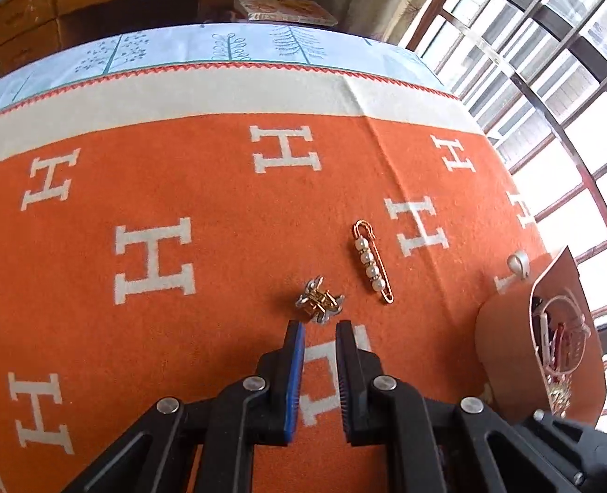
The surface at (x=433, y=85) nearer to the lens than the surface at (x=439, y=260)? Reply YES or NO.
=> NO
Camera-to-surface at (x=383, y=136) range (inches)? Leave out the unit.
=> 8.8
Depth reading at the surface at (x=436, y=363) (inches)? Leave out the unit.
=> 6.0
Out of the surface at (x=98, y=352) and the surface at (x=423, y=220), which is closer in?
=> surface at (x=98, y=352)
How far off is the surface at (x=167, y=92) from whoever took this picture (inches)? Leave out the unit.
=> 7.4
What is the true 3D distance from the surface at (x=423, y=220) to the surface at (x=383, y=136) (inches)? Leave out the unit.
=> 3.3
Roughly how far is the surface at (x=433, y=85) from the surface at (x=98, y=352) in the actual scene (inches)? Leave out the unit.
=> 17.3
